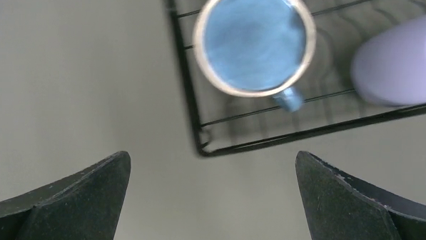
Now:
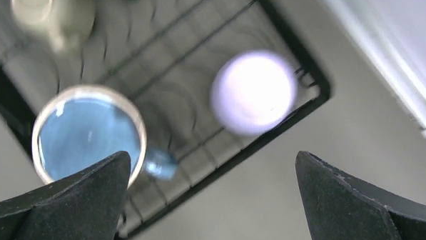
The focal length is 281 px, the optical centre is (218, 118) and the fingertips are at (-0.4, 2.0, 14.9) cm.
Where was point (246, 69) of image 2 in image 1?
out of view
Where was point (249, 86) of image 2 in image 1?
out of view
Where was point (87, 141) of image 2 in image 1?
[250, 37]
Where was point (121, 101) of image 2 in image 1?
[304, 9]
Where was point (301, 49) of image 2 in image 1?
out of view
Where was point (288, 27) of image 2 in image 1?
out of view
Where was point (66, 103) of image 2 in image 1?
out of view
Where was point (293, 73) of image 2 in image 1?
out of view
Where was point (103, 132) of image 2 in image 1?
[271, 33]
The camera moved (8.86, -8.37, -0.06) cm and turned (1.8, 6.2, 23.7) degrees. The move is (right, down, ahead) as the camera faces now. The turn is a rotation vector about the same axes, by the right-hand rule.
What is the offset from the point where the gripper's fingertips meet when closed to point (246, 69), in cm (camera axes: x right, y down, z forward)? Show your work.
Match in image 1: out of view, so can't triangulate
Depth ≈ 20.3 cm
Right of the camera = (x − centre x) × depth / focal length = (246 − 218) × 20.3 / 281 = 2.0 cm
Down from the camera = (y − centre y) × depth / focal length = (69 − 118) × 20.3 / 281 = -3.5 cm
From the fingertips = (right, down, depth) − fingertips = (2.0, -3.5, 20.3) − (-0.4, 2.0, 14.9) = (2.4, -5.5, 5.4) cm
Between the fingers? no
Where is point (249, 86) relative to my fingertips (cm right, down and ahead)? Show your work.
Match in image 1: out of view, so can't triangulate
Depth ≈ 20.3 cm
Right of the camera = (x − centre x) × depth / focal length = (249 − 218) × 20.3 / 281 = 2.2 cm
Down from the camera = (y − centre y) × depth / focal length = (86 − 118) × 20.3 / 281 = -2.3 cm
From the fingertips = (right, down, depth) − fingertips = (2.2, -2.3, 20.3) − (-0.4, 2.0, 14.9) = (2.6, -4.3, 5.4) cm
Between the fingers? no
